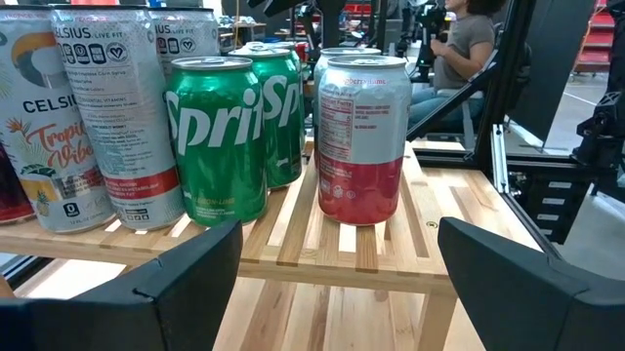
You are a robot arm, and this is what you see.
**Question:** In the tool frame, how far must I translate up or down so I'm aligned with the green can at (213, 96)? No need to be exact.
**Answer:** 0.04 m up

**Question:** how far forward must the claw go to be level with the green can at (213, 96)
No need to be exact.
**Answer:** 0.11 m

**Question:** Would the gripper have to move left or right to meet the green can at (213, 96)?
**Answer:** left

